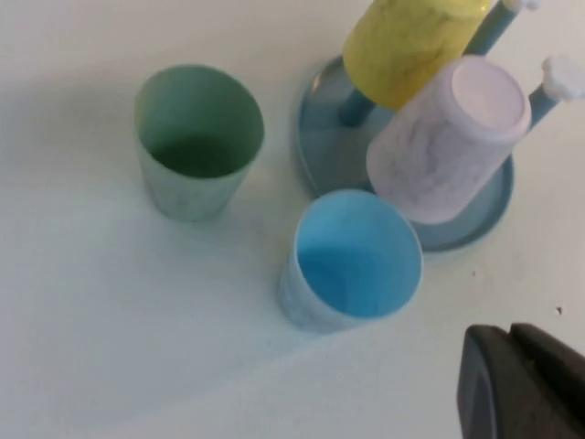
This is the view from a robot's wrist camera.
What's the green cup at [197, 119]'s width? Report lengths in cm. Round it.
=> about 8 centimeters
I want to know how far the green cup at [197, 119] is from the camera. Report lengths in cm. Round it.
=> about 39 centimeters
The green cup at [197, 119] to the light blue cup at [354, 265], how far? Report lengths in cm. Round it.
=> about 15 centimeters
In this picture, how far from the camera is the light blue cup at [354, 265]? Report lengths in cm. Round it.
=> about 39 centimeters
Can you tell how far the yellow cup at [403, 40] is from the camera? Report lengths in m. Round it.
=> about 0.36 meters
